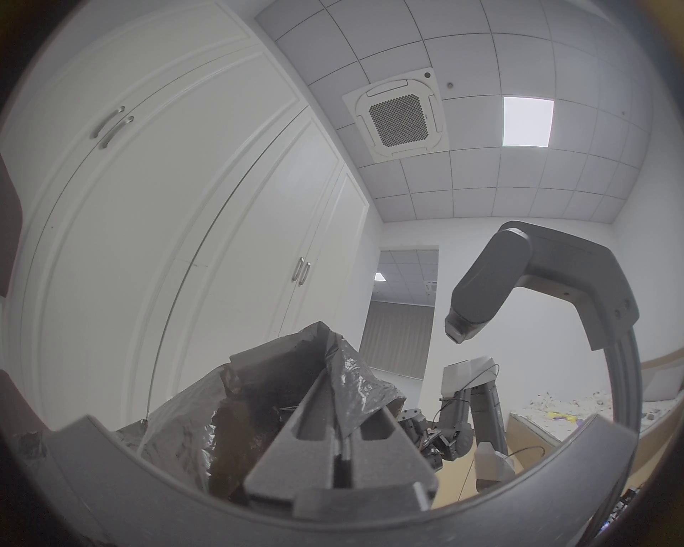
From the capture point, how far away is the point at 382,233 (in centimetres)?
309.1

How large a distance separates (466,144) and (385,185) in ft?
3.81

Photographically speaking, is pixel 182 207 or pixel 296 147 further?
pixel 296 147

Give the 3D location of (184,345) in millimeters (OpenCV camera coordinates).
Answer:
(-429, 196, 386)

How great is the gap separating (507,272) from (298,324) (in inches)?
30.25

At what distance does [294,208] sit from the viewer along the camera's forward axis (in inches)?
28.40

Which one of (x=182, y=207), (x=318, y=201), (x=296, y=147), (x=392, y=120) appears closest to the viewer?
(x=182, y=207)

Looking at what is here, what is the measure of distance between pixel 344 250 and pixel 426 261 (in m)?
3.25

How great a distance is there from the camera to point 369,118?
1.49m

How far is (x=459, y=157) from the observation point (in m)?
1.60

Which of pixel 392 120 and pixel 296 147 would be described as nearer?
pixel 296 147

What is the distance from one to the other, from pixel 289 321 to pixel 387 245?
8.180 ft

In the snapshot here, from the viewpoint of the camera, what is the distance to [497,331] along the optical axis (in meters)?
1.73

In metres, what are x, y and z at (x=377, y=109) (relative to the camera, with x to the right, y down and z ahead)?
(0.344, -1.567, 1.375)

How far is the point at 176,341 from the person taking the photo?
0.37 metres

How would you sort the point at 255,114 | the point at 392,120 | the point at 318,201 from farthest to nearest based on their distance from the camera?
the point at 392,120 → the point at 318,201 → the point at 255,114

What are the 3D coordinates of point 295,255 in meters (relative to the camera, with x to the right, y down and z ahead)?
(-0.189, -0.076, 0.744)

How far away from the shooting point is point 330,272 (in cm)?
95.3

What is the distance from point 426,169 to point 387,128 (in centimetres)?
69.2

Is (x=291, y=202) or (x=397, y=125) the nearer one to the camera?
(x=291, y=202)

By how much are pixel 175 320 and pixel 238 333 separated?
208mm

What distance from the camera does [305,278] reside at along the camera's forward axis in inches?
31.58

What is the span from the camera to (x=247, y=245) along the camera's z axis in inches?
21.91
